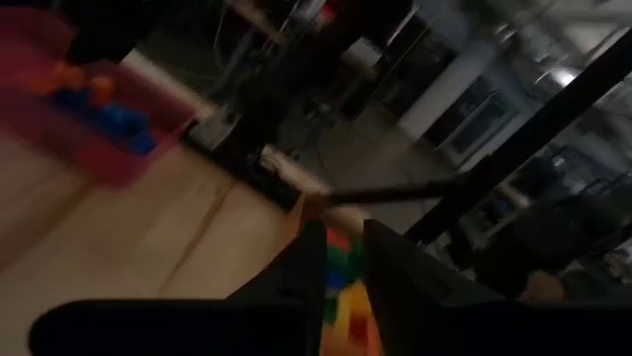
The distance between the lens and point 426,134 is 528.5 cm.
Point 165,269 appears at a camera distance of 35.3 cm.
The range from the camera to point 216,257 is 41.0 cm.
Comparing how far point 183,218 and point 321,232 are from the camera, the nearer is point 321,232.
From the look of it, point 496,38 is 462.1 cm from the camera.
